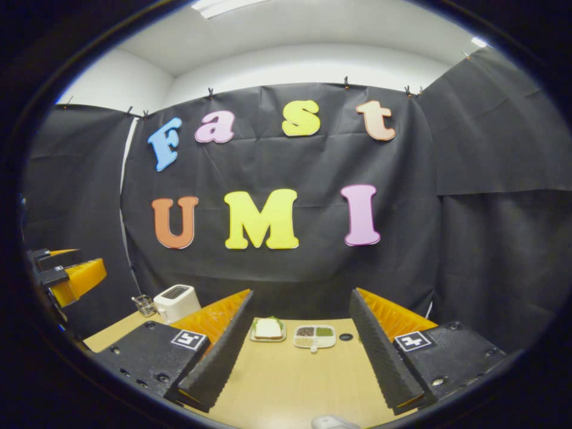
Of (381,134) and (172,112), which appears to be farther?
(172,112)

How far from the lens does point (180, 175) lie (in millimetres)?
911

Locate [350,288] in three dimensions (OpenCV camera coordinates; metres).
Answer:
(0.308, 0.409, 0.826)

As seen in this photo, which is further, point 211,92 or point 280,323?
point 211,92

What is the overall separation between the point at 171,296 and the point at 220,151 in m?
0.833

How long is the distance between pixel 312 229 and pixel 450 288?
787 millimetres

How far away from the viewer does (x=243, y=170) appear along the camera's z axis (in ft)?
3.006

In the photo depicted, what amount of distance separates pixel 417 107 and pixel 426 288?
1.160 meters

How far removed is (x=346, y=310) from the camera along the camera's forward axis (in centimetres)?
82.7

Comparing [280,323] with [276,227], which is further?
[276,227]

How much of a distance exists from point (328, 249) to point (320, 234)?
8.6cm

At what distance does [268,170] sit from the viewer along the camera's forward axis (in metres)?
0.900

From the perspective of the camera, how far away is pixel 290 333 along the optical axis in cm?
63.5

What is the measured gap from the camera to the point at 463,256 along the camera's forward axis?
1.828ft

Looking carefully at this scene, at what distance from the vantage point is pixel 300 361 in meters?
0.459

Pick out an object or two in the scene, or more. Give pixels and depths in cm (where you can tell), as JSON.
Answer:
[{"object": "sandwich", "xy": [268, 329], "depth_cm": 62.4}, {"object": "white toaster", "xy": [176, 300], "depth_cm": 61.9}, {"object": "small divided dish", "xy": [314, 337], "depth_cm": 58.1}, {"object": "wire holder", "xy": [143, 305]}]

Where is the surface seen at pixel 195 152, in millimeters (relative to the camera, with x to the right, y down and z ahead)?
(-507, -391, 932)

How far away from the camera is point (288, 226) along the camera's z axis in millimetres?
880
